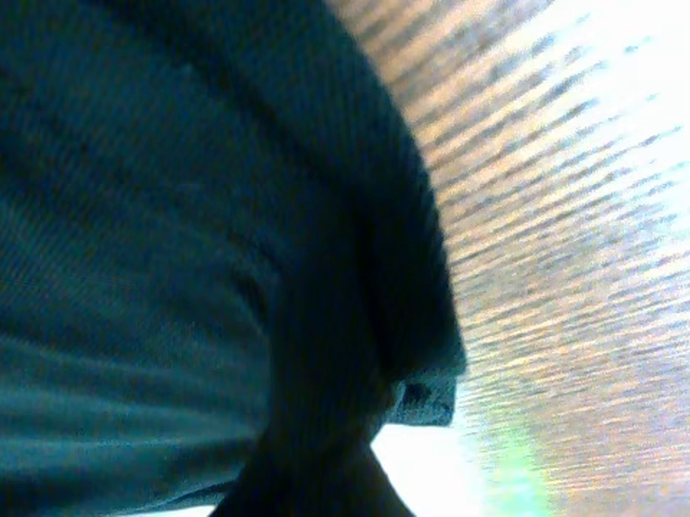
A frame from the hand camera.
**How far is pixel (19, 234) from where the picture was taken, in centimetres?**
Close to 6.3 centimetres.

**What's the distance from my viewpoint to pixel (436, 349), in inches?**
The depth is 2.7 inches.

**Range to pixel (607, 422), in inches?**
Roughly 3.6 inches.

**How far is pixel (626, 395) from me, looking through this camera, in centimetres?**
8.3 centimetres from the camera.

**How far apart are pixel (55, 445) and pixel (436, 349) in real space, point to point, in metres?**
Around 0.113 metres, point to point.

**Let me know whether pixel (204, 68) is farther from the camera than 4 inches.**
Nope.

